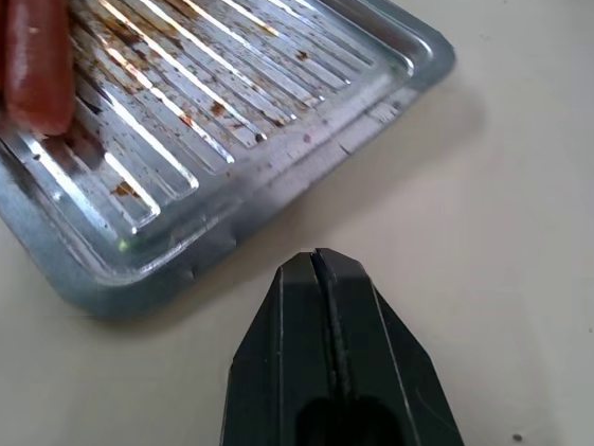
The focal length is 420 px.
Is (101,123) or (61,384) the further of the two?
(101,123)

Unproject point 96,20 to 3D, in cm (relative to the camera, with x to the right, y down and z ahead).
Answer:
(-7.1, -7.1, 14.7)

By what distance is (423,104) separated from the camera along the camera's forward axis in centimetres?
14.6

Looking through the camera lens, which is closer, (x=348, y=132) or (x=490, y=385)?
(x=490, y=385)

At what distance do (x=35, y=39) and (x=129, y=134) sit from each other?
0.113 feet

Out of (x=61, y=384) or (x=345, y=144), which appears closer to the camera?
(x=61, y=384)

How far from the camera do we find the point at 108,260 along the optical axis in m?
0.098

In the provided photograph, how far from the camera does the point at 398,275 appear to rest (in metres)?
0.111

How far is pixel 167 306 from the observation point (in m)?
0.100

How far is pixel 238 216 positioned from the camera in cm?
10.7

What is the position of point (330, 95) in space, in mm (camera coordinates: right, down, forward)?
(11, -42, 139)

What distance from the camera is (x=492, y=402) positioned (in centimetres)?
9.4

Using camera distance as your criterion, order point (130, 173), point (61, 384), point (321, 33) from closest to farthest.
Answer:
point (61, 384) < point (130, 173) < point (321, 33)

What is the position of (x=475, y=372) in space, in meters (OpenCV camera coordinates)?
(0.042, 0.035, 0.097)

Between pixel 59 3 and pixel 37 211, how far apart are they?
2.65 inches

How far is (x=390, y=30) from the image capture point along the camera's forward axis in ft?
0.503

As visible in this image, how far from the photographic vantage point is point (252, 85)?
0.453 feet

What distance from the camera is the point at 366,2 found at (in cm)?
15.6

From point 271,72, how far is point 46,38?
0.219 ft

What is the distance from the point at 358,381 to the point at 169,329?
55 mm

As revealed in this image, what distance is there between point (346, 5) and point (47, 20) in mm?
102

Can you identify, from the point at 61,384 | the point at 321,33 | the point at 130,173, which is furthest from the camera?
the point at 321,33
